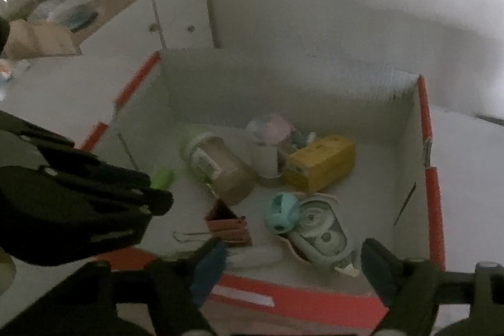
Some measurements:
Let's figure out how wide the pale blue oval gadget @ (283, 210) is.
28 millimeters.
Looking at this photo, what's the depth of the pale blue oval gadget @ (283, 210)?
260 millimeters.
